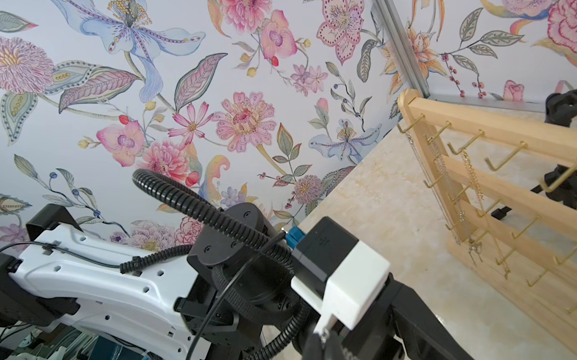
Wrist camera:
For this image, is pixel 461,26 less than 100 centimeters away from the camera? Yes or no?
yes
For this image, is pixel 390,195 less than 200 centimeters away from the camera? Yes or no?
yes
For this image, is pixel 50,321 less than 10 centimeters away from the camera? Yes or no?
no
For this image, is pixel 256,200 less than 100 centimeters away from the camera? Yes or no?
yes
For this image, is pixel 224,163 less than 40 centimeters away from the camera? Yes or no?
no
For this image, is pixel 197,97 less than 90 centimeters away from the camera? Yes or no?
yes
